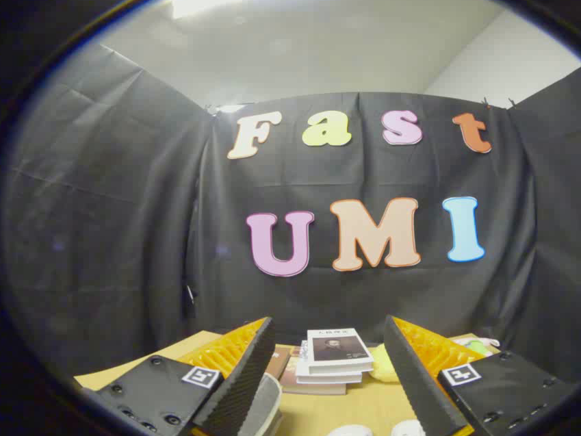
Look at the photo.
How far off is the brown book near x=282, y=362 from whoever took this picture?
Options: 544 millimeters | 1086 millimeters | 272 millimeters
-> 544 millimeters
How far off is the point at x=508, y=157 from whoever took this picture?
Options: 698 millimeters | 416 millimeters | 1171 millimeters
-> 698 millimeters
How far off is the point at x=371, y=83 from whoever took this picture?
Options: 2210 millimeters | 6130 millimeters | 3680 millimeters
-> 2210 millimeters
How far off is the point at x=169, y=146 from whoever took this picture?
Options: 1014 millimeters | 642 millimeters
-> 1014 millimeters
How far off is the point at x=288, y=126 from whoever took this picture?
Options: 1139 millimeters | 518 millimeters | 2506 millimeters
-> 1139 millimeters
